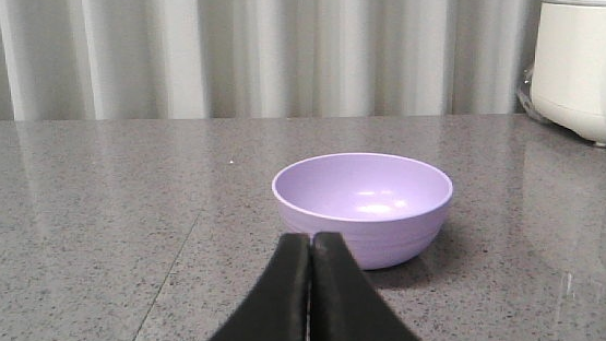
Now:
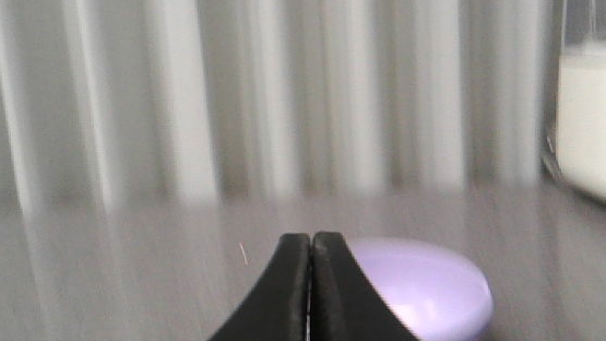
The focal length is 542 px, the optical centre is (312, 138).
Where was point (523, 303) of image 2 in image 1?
[483, 207]
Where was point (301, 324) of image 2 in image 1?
on the gripper
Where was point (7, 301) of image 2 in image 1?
[7, 189]
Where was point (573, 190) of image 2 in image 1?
[542, 118]
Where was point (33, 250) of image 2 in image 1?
[29, 151]
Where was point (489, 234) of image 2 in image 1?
[460, 154]
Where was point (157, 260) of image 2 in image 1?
[149, 163]
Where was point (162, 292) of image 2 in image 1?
[154, 187]
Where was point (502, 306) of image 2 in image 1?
[465, 208]
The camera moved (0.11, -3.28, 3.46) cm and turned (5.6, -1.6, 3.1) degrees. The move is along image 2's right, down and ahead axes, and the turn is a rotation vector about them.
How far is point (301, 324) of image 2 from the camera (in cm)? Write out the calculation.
Same point in image 1: it moves with the camera, so can't triangulate
Depth by eye ≈ 8.2 cm
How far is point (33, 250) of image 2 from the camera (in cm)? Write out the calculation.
Same point in image 1: (29, 151)
Lens distortion: small
Without the rotation = (29, 151) rotated by (-5.6, 1.6, -3.1) degrees = (48, 219)
Disparity in y = 219 - 250 = -31 px
Pixels from centre = 219 - 138 = 81 px
Depth = (focal length · move down - pixels from centre · move ahead) / disparity = (542 · (-3.28) - 81 · 3.46) / (-31) = (-1777.76 - 280.26) / (-31) = -2058.02 / (-31) = 66.4 cm
